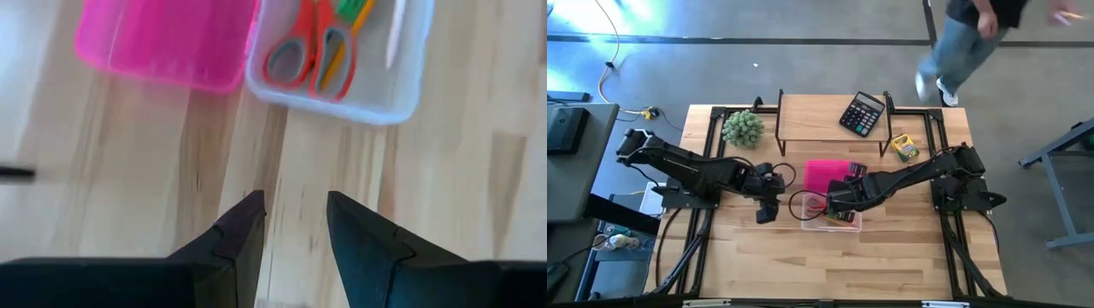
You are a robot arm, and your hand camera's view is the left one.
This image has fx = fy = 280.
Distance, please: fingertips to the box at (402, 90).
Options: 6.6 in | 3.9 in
6.6 in

